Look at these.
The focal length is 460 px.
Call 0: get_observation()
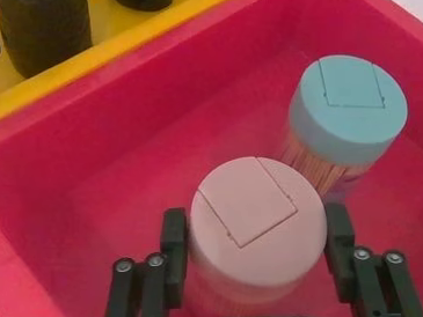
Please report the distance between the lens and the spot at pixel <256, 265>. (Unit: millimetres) about 141 millimetres
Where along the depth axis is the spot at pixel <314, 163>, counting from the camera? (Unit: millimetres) about 203 millimetres
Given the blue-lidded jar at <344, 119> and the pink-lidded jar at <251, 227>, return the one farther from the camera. the blue-lidded jar
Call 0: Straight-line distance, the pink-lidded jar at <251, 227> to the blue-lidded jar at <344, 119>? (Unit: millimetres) about 70 millimetres
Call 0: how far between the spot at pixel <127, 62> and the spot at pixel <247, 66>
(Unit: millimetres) about 99 millimetres
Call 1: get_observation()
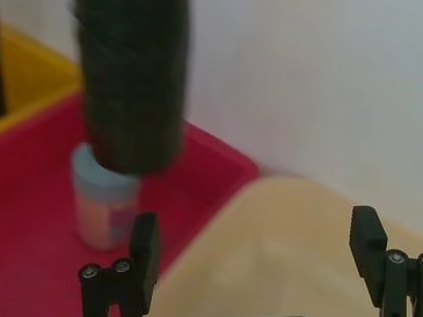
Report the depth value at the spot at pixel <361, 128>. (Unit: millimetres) about 320 millimetres
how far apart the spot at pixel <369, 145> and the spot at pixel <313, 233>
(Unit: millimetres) about 93 millimetres
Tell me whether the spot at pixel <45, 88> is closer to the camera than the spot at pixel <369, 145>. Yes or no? no
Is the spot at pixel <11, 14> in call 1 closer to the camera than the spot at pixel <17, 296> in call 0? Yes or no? no
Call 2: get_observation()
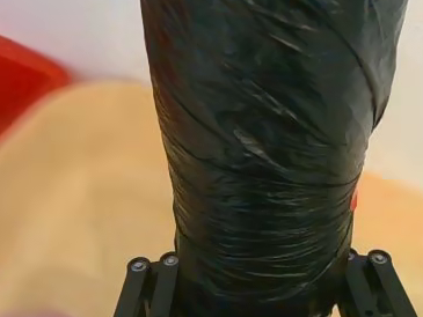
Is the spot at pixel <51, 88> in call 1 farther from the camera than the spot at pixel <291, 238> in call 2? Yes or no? yes
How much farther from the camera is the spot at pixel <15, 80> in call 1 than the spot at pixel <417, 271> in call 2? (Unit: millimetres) 161 millimetres
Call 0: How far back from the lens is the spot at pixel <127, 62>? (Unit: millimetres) about 206 millimetres
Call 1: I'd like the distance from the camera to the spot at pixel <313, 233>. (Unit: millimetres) about 375 millimetres
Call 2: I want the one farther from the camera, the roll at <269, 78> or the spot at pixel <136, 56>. the spot at pixel <136, 56>
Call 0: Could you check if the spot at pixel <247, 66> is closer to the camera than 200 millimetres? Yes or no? no
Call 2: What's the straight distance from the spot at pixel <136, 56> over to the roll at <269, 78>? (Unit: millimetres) about 198 millimetres
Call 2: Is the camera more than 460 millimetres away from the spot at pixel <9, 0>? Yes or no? no
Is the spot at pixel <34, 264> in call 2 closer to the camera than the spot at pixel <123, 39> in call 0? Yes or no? no
